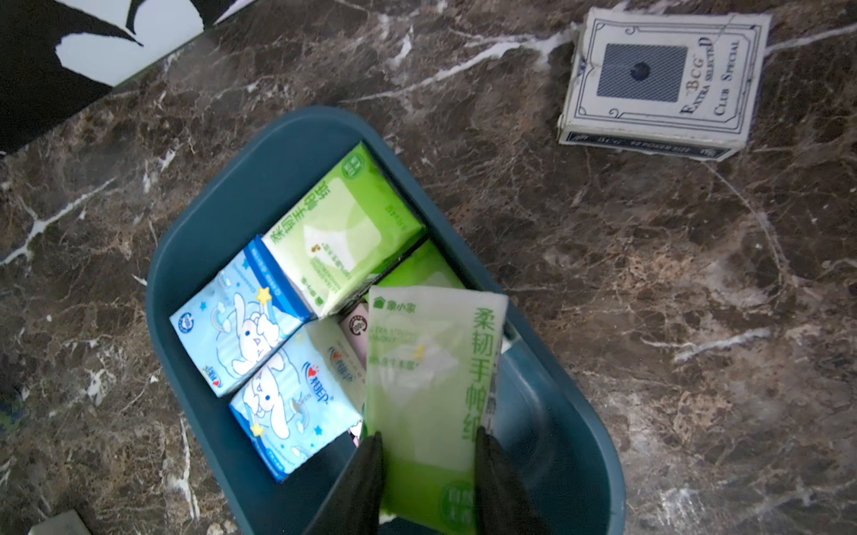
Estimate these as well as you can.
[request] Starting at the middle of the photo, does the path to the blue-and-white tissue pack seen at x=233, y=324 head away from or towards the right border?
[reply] away from
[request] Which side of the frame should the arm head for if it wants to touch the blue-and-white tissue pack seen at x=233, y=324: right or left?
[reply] left
